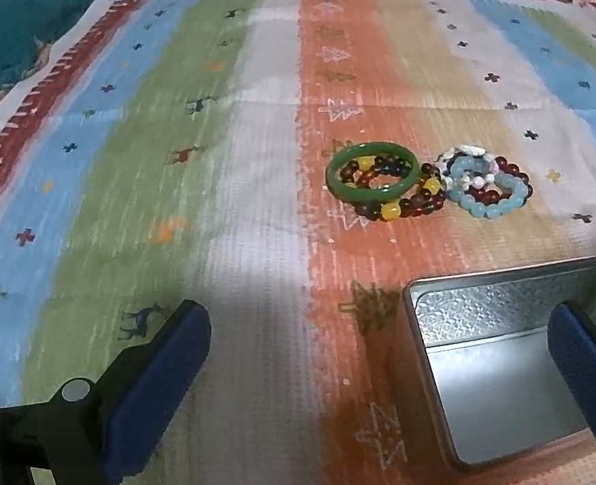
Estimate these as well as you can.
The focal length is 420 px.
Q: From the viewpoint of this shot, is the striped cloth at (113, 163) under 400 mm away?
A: Yes
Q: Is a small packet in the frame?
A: No
